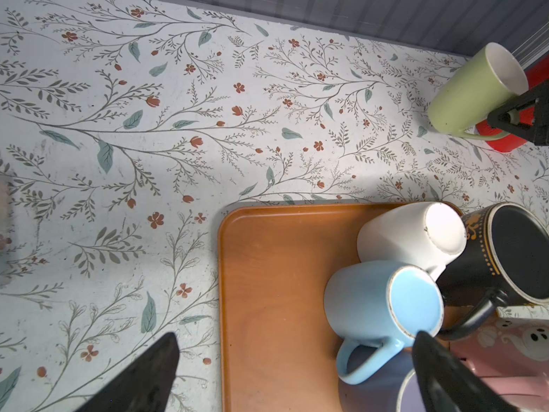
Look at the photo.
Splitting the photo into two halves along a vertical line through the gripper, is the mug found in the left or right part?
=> right
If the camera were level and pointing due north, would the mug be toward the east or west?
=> east
